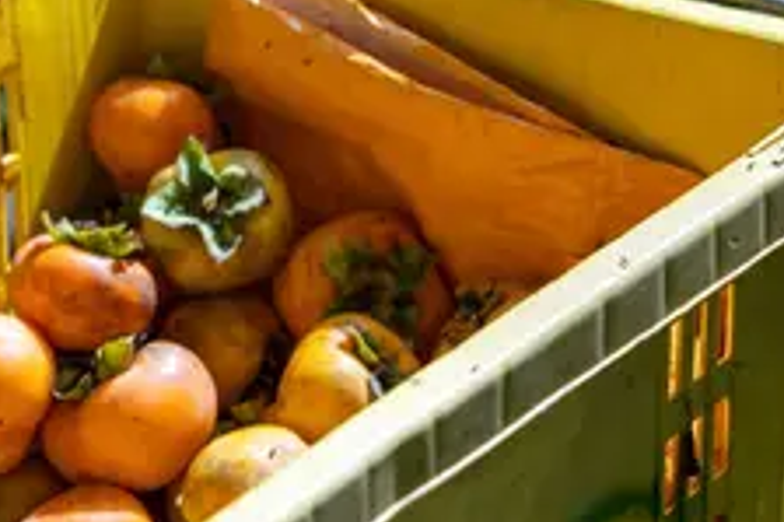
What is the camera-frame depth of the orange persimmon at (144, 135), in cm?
241.6
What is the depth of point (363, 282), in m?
2.287
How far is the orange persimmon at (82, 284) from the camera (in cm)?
227.7
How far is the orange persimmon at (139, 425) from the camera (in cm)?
219.9
